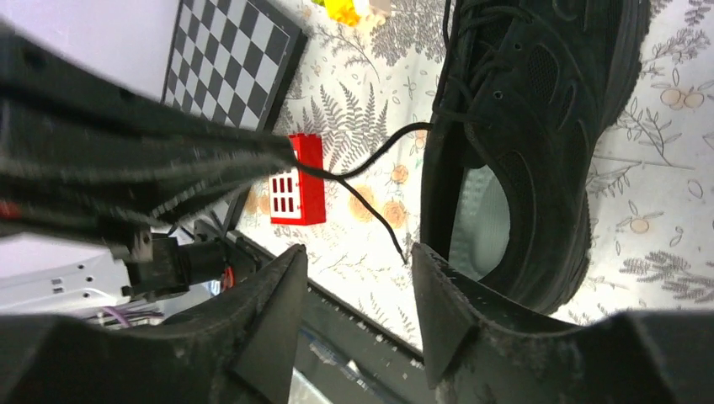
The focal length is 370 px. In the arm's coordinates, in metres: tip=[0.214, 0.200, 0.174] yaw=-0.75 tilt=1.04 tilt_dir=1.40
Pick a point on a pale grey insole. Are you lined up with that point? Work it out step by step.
Pale grey insole: at (482, 220)
Spot straight below the gripper: (477, 226)
Gap right in the image ≈ 0.002 m
Gap up in the image ≈ 0.003 m
Image right, in the arm's axes = (cos(yaw), sin(yaw)) = (cos(-0.75), sin(-0.75)) = (0.732, -0.682)
Image up, in the arm's axes = (-sin(yaw), cos(yaw)) = (0.682, 0.732)
Move = gap right × image right + gap up × image up = 0.002 × (0.732, -0.682) + 0.003 × (0.682, 0.732) = (0.004, 0.001) m
Target = tip + move = (0.214, 0.200) + (0.004, 0.001) = (0.218, 0.201) m
Distance to move = √(0.004² + 0.001²) = 0.004 m
Lined up (within 0.02 m)? 0.004 < 0.02, so yes
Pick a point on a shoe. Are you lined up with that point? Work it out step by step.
Shoe: at (541, 63)
Spot straight below the gripper: (477, 226)
Gap right in the image ≈ 0.040 m
Gap up in the image ≈ 0.088 m
Image right, in the arm's axes = (cos(yaw), sin(yaw)) = (cos(-0.75), sin(-0.75)) = (0.732, -0.682)
Image up, in the arm's axes = (-sin(yaw), cos(yaw)) = (0.682, 0.732)
Move = gap right × image right + gap up × image up = 0.040 × (0.732, -0.682) + 0.088 × (0.682, 0.732) = (0.089, 0.037) m
Target = tip + move = (0.214, 0.200) + (0.089, 0.037) = (0.303, 0.237) m
Distance to move = √(0.089² + 0.037²) = 0.096 m
Lined up (within 0.02 m)? 0.096 ≥ 0.02, so no
